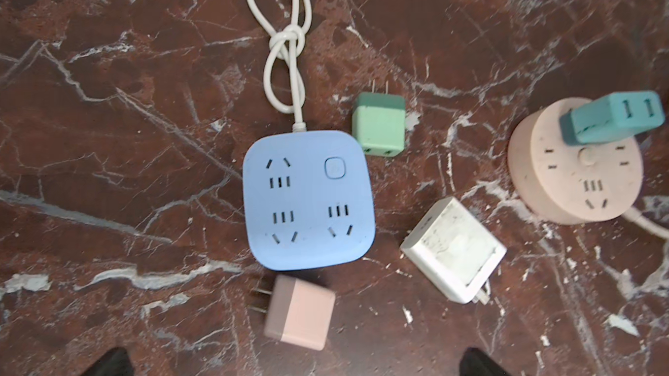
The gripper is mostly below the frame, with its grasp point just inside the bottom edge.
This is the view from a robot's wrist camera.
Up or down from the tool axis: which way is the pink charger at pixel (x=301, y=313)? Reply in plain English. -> For pointing at the pink charger at pixel (x=301, y=313), the required vertical shift in the gripper's own frame is down.
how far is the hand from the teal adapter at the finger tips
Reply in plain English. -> 0.285 meters.
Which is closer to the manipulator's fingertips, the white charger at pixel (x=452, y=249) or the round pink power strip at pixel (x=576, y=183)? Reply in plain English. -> The white charger is the nearer one.
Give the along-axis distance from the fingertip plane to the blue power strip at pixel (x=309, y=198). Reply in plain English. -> The blue power strip at pixel (x=309, y=198) is 0.159 meters ahead.
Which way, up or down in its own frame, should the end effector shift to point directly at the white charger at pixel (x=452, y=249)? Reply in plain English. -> In the gripper frame, the vertical direction toward the white charger at pixel (x=452, y=249) is down.
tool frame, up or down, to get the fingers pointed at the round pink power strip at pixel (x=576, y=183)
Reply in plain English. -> For pointing at the round pink power strip at pixel (x=576, y=183), the required vertical shift in gripper coordinates is down.
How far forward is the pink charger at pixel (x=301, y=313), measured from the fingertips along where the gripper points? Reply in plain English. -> It's 0.114 meters.
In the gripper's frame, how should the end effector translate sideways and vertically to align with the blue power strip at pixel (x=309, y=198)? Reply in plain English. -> The alignment correction needed for the blue power strip at pixel (x=309, y=198) in gripper coordinates is 0.011 meters to the right and 0.038 meters down.
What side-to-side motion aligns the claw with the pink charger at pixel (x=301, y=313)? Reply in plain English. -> Just about 0.004 meters to the right.
